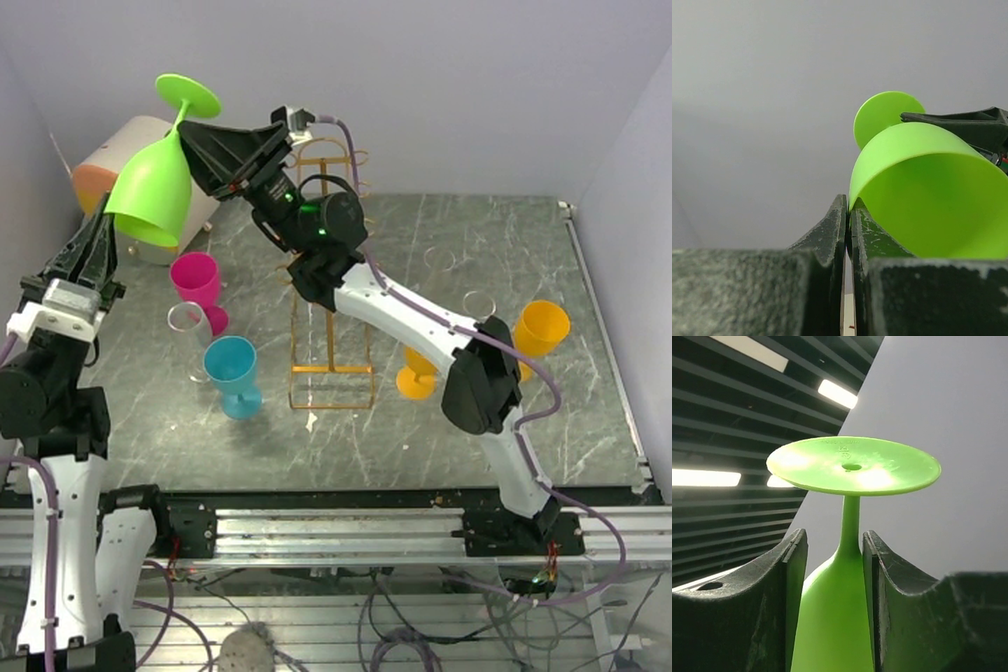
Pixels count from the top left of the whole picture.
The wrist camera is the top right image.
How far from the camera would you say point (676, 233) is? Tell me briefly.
Roughly 58.7 centimeters from the viewpoint.

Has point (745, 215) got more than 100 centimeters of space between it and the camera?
Nope

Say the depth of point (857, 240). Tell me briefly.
Maybe 9.4 centimeters.

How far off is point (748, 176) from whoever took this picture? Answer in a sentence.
I'd estimate 66.2 centimeters.

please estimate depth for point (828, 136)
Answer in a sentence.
Its depth is about 67.0 centimeters.

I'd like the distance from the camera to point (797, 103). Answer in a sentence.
It's roughly 66.1 centimeters from the lens.

